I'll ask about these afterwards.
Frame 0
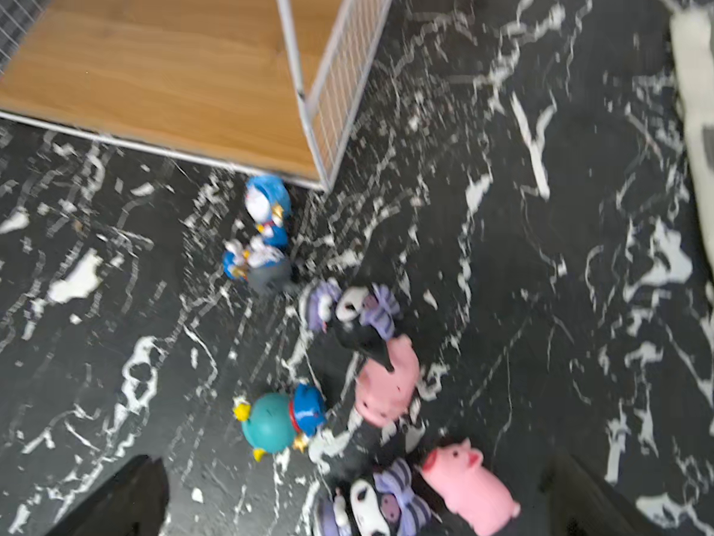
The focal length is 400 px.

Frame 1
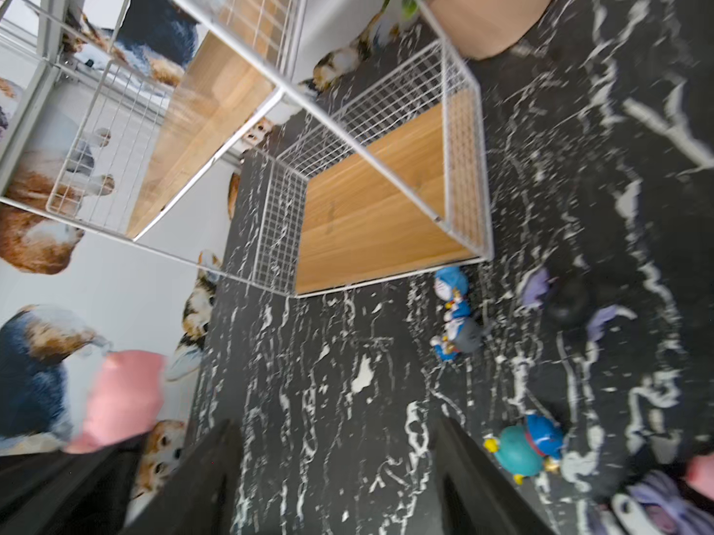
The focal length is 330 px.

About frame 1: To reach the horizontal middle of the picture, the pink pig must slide right.
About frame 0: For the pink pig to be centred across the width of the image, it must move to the left.
